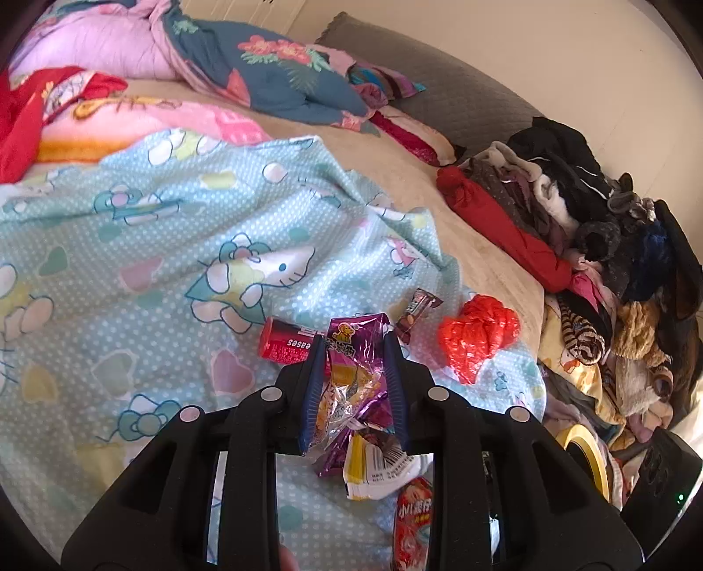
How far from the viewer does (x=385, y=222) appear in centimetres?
37.0

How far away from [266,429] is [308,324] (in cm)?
14.4

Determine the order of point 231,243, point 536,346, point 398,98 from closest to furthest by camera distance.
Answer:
1. point 231,243
2. point 536,346
3. point 398,98

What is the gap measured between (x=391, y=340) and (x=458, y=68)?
1.693m

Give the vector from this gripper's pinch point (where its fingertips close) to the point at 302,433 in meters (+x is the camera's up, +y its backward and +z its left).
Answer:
(-0.007, 0.067, 0.013)

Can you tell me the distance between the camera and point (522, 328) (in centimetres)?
41.6

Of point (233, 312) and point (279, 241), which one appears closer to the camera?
point (233, 312)

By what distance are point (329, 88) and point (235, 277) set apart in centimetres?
73.0

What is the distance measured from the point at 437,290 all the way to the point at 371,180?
0.287 metres

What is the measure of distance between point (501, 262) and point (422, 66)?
1.350 m

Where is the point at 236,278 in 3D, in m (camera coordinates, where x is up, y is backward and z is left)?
(0.001, -0.181, 0.082)

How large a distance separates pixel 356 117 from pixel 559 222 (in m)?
0.788

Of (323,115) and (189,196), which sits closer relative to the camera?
(189,196)

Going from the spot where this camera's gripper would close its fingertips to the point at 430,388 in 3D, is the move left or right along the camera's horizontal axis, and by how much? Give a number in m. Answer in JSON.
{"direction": "right", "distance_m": 0.027}

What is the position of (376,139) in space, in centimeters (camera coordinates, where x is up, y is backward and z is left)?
(50.9, -88.3, -9.1)

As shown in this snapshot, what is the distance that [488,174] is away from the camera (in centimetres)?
69.3

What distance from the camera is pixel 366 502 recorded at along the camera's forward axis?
0.415ft

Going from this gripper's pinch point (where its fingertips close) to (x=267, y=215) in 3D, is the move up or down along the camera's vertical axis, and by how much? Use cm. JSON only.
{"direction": "up", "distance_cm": 9.4}

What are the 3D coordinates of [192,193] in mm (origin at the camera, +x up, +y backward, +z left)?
(81, -212, 149)

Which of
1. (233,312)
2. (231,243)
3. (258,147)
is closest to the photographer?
(233,312)

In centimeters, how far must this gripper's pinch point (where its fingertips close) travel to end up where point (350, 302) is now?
11.3

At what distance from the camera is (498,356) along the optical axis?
280 mm

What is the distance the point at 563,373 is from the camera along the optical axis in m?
0.653

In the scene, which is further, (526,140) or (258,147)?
(526,140)

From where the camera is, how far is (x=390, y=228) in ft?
1.206

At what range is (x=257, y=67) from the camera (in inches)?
19.54

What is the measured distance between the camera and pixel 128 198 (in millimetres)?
168
